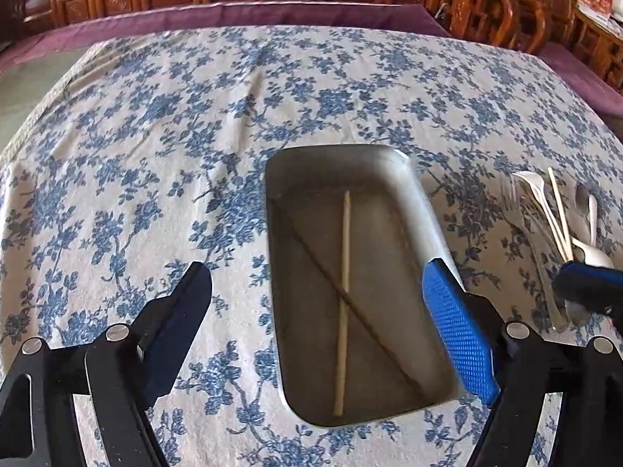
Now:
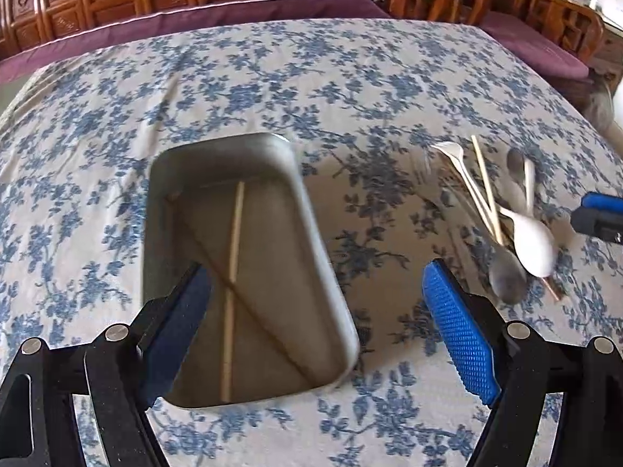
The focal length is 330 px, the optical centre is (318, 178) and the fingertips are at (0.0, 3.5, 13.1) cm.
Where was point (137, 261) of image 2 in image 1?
[234, 264]
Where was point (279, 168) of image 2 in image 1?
[389, 182]
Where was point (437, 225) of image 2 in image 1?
[522, 250]
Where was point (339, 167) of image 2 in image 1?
[436, 185]
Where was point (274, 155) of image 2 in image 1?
[387, 168]
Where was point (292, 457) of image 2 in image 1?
[397, 466]
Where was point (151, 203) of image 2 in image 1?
[266, 205]
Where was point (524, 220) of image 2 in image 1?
[591, 252]
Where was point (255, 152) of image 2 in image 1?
[368, 163]
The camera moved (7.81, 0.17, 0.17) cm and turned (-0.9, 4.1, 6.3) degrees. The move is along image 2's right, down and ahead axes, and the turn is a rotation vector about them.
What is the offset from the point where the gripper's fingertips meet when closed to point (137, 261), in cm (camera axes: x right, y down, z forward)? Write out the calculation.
In image 1: (234, 264)
Lens distortion: too large to triangulate
Estimated depth ≈ 24.7 cm
Right of the camera ≈ -15.6 cm
Down from the camera ≈ 7.1 cm
Offset = (right, down, depth) − fingertips = (-15.6, 7.1, 24.7) − (0.0, 3.5, 13.1) = (-15.6, 3.6, 11.6) cm
Is that point where the fingertips would close? no
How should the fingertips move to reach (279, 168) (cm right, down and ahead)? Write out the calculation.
In image 1: (389, 182)
Lens distortion: small
Corrected for the turn = (389, 182) rotated by (0.9, -4.1, -6.3) degrees = (364, 170)
Shift in x = 364 − 279 = 85 px
Pixels from centre = 364 − 318 = 46 px
Depth = (focal length × move right − pixels from centre × move ahead) ÷ shift = (330 × 7.81 − 46 × 0.17) ÷ 85 = (2577.3 − 7.82) ÷ 85 = 2569.48 ÷ 85 = 30.2 cm
Right of the camera = (x − centre x) × depth ÷ focal length = (279 − 318) × 30.2 ÷ 330 = -3.6 cm
Down from the camera = (y − centre y) × depth ÷ focal length = (168 − 178) × 30.2 ÷ 330 = -0.9 cm
Offset = (right, down, depth) − fingertips = (-3.6, -0.9, 30.2) − (0.0, 3.5, 13.1) = (-3.6, -4.4, 17.1) cm
Is that point where the fingertips would close? no
